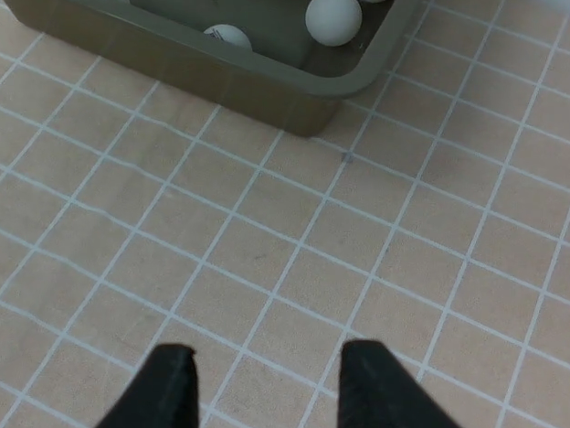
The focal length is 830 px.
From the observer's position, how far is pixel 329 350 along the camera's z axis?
0.487 m

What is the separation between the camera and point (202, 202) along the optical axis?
53.3 cm

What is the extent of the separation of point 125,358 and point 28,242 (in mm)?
100

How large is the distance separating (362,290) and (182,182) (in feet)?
0.447

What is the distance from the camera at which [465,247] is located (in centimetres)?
52.9

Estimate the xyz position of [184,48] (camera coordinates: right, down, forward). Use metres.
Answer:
(-0.059, -0.098, 0.482)

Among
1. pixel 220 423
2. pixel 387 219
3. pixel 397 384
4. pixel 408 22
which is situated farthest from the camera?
pixel 387 219

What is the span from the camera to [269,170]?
54.9 centimetres

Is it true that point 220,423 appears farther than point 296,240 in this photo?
No

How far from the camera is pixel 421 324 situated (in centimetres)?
49.9

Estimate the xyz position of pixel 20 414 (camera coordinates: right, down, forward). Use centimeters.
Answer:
(-14.6, 11.1, 45.6)

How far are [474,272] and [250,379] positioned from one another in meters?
0.155

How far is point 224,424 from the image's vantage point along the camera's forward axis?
460 millimetres

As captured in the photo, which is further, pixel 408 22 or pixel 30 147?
pixel 30 147

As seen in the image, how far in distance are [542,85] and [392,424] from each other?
21.68 inches

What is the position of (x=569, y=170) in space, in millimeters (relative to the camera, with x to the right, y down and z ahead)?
(190, -29, 565)

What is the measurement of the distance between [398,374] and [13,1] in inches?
20.98

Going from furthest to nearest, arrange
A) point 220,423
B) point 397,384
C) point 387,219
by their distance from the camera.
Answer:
1. point 387,219
2. point 220,423
3. point 397,384

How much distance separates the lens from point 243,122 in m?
0.568

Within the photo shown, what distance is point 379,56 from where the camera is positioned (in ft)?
1.592

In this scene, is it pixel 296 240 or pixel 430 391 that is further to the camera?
pixel 296 240

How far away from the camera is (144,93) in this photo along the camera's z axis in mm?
575

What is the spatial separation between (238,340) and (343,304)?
6.7cm
